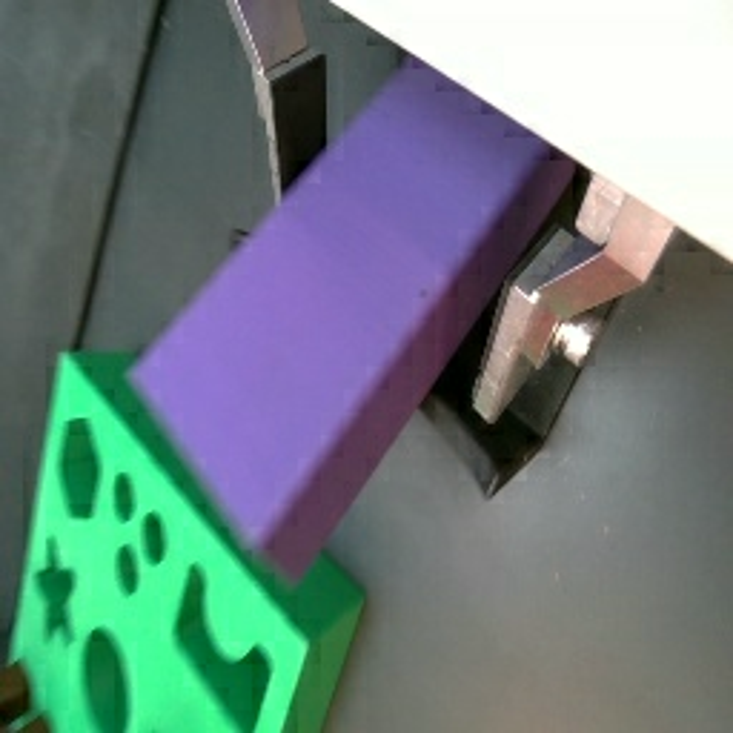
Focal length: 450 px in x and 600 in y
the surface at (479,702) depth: 0.200 meters
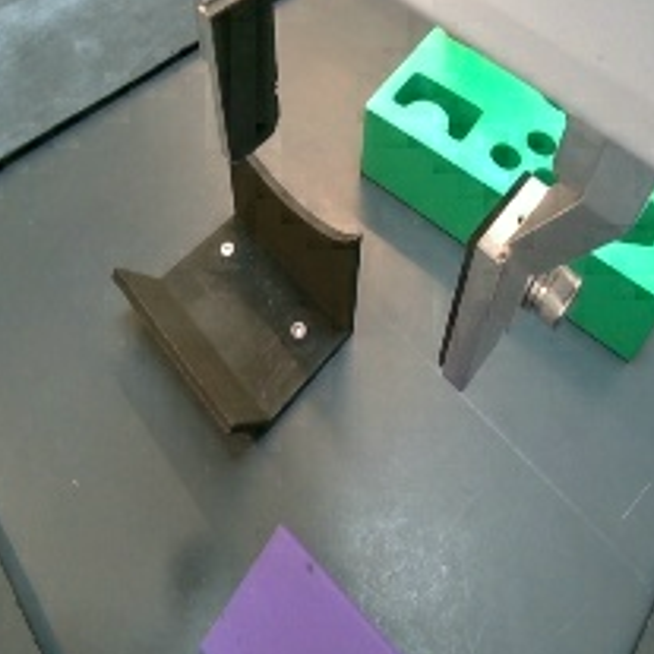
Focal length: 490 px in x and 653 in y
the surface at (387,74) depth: 0.477 meters
